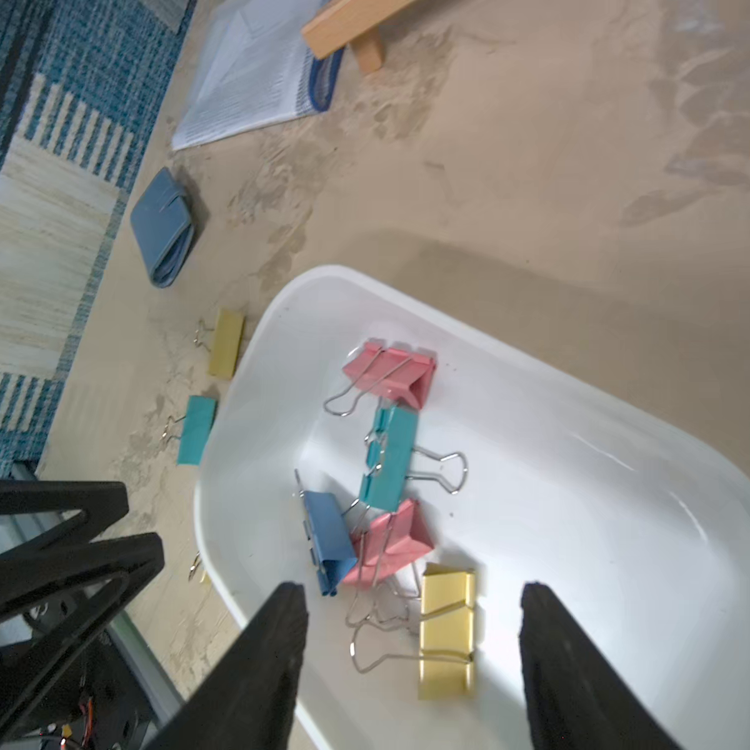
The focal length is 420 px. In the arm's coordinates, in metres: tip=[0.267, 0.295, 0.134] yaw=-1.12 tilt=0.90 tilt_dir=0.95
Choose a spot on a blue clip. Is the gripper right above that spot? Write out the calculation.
Blue clip: pixel (333, 555)
Spot straight below the gripper: (549, 558)
Error right in the picture ≈ -0.106 m
Error up in the picture ≈ -0.002 m
Picture right, in the arm's axes = (cos(yaw), sin(yaw)) = (cos(-1.12), sin(-1.12)) = (0.436, -0.900)
Picture up, in the arm's axes = (-sin(yaw), cos(yaw)) = (0.900, 0.436)
Move = error right × picture right + error up × picture up = -0.106 × (0.436, -0.900) + (-0.002) × (0.900, 0.436) = (-0.048, 0.095) m
New position = tip + move = (0.267, 0.295) + (-0.048, 0.095) = (0.219, 0.390) m
Distance to move = √((-0.048)² + 0.095²) = 0.106 m
Lined up (within 0.02 m)? 0.106 ≥ 0.02, so no
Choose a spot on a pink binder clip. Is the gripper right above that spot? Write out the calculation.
Pink binder clip: pixel (400, 537)
Spot straight below the gripper: (549, 558)
Error right in the picture ≈ -0.071 m
Error up in the picture ≈ 0.007 m
Picture right, in the arm's axes = (cos(yaw), sin(yaw)) = (cos(-1.12), sin(-1.12)) = (0.436, -0.900)
Picture up, in the arm's axes = (-sin(yaw), cos(yaw)) = (0.900, 0.436)
Move = error right × picture right + error up × picture up = -0.071 × (0.436, -0.900) + 0.007 × (0.900, 0.436) = (-0.025, 0.067) m
New position = tip + move = (0.267, 0.295) + (-0.025, 0.067) = (0.242, 0.362) m
Distance to move = √((-0.025)² + 0.067²) = 0.072 m
Lined up (within 0.02 m)? 0.072 ≥ 0.02, so no
